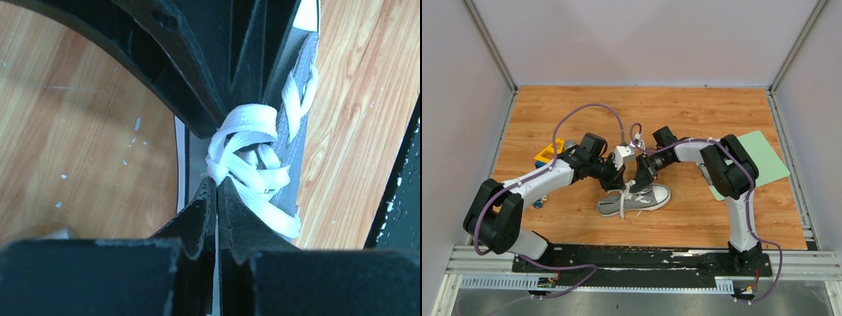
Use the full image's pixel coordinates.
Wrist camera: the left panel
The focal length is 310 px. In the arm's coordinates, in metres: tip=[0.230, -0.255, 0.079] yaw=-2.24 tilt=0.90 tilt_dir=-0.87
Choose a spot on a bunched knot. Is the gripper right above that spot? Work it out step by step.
Bunched knot: at (249, 158)
Going straight down, the gripper lands at: (191, 168)
Gap right in the picture ~ 0.016 m
Gap up in the picture ~ 0.012 m
Picture right, in the arm's axes = (cos(yaw), sin(yaw)) = (cos(-2.24), sin(-2.24)) = (-0.620, -0.784)
Picture up, in the arm's axes = (-sin(yaw), cos(yaw)) = (0.784, -0.620)
Move = gap right * picture right + gap up * picture up = 0.016 * (-0.620, -0.784) + 0.012 * (0.784, -0.620) = (-0.001, -0.020) m
New position = tip + move = (0.230, -0.255) + (-0.001, -0.020) = (0.229, -0.275) m
Length of the move = sqrt((-0.001)**2 + (-0.020)**2) = 0.02002 m
Lined up (within 0.02 m)? 0.02002 >= 0.02, so no
